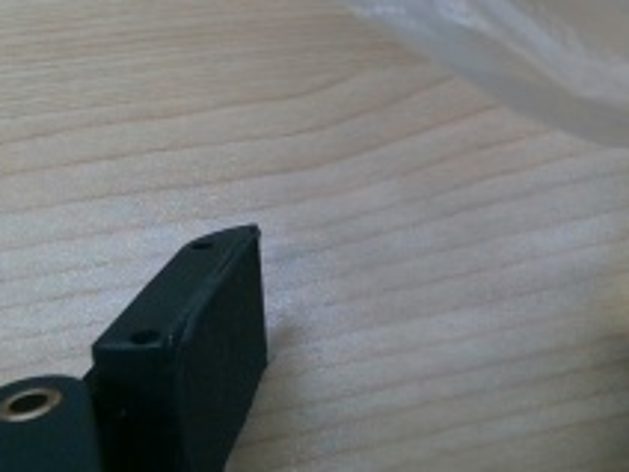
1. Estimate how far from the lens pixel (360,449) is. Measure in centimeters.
It's roughly 10.0 centimetres from the lens.
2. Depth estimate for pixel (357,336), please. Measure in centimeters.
The depth is 10.9 centimetres.
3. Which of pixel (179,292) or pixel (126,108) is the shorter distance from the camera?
Pixel (179,292) is closest.
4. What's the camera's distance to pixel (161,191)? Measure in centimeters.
12.9 centimetres or so.
